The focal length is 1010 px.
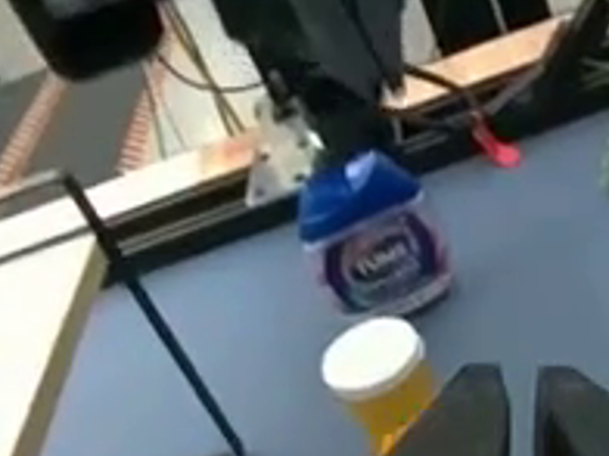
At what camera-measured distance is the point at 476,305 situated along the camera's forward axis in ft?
1.773

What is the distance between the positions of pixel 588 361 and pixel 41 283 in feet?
0.817

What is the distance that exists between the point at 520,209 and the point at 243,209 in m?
0.203

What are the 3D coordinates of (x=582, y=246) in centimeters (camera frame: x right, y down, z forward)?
(15.4, 1.0, 54.3)

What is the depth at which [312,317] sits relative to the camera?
595mm

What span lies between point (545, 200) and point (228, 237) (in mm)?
231

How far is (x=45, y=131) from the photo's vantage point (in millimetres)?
3385

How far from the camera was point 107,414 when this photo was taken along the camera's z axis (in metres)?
0.600

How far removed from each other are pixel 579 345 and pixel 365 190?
0.136m

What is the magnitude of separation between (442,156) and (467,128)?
0.025 meters

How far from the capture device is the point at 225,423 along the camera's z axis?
514 millimetres

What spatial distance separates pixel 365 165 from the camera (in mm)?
533

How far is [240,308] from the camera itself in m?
0.637

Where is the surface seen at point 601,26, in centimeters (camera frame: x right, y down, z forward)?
(19.0, -12.9, 62.4)

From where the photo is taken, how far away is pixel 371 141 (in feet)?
2.265

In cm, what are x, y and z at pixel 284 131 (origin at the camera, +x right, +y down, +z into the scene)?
(-1.3, -7.4, 78.1)

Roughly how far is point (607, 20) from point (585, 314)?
0.222 metres

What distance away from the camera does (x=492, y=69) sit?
75.1 cm
